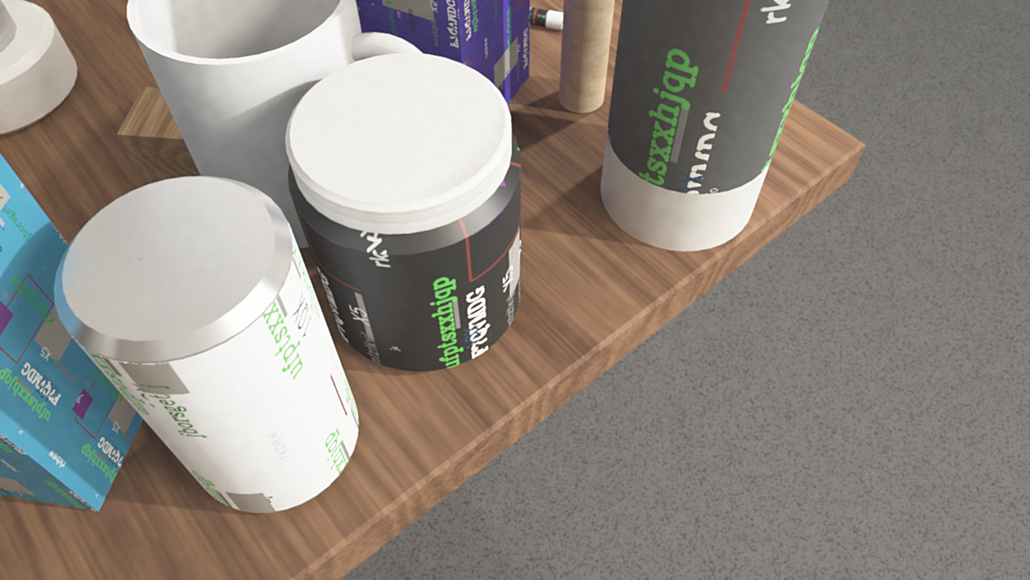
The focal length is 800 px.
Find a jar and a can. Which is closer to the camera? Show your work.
Jar: at (410, 207), depth ~ 25.6 cm
Can: at (213, 337), depth ~ 21.0 cm
Comparison: 21.0 < 25.6
Closer: can
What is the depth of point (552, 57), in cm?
45.9
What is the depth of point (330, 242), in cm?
27.3
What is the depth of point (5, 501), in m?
0.31
